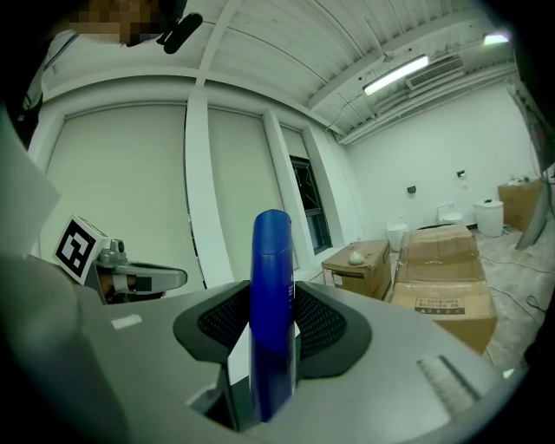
| pixel of the tall blue bottle | <271, 312> |
